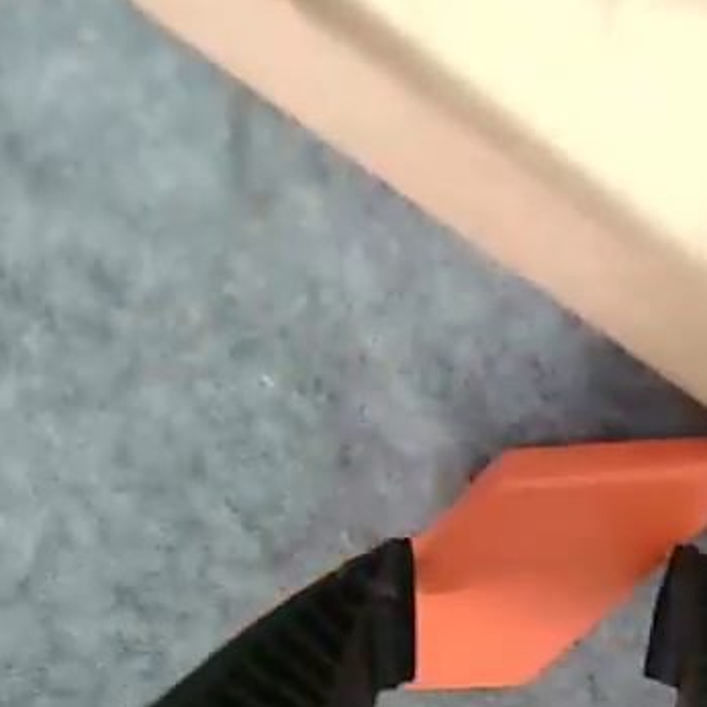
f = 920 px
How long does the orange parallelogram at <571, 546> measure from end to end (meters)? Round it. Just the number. 0.05
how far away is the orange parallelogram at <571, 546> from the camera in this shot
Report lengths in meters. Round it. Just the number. 0.12
